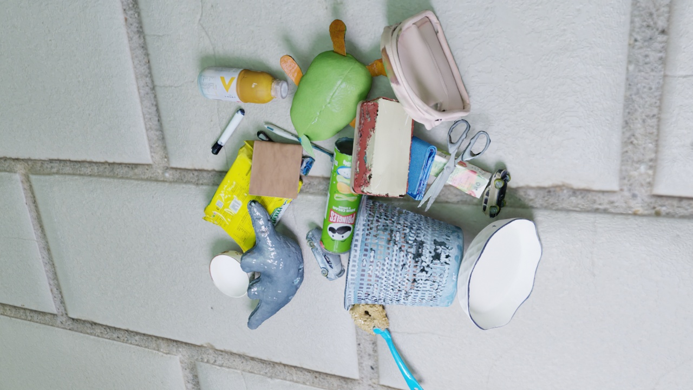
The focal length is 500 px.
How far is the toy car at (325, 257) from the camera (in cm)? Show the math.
Edge pixels: (312, 228), (337, 279)
True span ≈ 12.1 cm
Span in pixels = √((337 - 312)² + (279 - 228)²) = 57 px
Depth = focal length · true span / span in pixels = 500 · 12.1 / 57 = 106.1 cm
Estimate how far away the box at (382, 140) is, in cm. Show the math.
Edge pixels: (386, 97), (376, 196)
True span ≈ 17.3 cm
Span in pixels = √((386 - 376)² + (196 - 97)²) = 100 px
Depth = focal length · true span / span in pixels = 500 · 17.3 / 100 = 86.5 cm
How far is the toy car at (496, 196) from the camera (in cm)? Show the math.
Edge pixels: (500, 169), (490, 217)
True span ≈ 9.0 cm
Span in pixels = √((500 - 490)² + (217 - 169)²) = 49 px
Depth = focal length · true span / span in pixels = 500 · 9.0 / 49 = 91.8 cm
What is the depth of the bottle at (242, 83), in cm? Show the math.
Edge pixels: (197, 81), (288, 90)
True span ≈ 18.6 cm
Span in pixels = √((288 - 197)² + (90 - 81)²) = 91 px
Depth = focal length · true span / span in pixels = 500 · 18.6 / 91 = 102.2 cm
